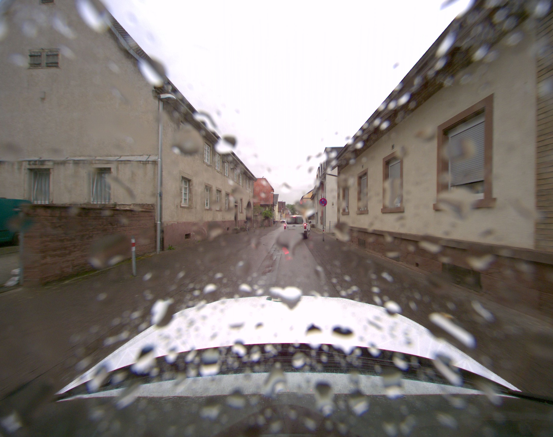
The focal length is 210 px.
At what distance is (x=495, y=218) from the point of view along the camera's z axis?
12.2 ft

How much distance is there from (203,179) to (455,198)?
40.2ft

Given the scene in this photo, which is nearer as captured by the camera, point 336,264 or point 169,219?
point 336,264

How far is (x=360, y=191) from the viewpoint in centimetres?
1063

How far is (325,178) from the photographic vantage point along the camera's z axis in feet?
77.1

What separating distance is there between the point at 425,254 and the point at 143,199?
10.2m

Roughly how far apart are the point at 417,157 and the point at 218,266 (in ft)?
21.9

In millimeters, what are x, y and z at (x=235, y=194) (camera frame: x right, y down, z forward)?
(-4452, -2196, 20252)

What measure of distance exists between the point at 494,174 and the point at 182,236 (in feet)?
36.9

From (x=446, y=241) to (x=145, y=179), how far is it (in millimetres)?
10327

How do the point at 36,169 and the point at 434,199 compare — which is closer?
the point at 434,199

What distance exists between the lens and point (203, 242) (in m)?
12.0

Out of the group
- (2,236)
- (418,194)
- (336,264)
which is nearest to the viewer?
(418,194)

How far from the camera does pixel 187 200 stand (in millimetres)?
11472

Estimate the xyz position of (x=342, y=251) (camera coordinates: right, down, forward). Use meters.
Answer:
(2.83, 1.56, 9.42)

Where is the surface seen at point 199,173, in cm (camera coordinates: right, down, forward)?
(-493, -261, 1259)

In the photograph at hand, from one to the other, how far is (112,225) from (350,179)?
36.2 ft

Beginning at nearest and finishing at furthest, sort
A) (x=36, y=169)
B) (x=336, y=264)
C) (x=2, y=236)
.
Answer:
1. (x=336, y=264)
2. (x=2, y=236)
3. (x=36, y=169)

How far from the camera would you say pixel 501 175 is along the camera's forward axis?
3.67m

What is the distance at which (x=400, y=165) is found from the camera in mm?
6769

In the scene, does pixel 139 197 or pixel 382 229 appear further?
pixel 139 197

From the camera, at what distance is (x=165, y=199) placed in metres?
9.18

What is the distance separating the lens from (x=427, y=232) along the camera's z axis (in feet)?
18.0
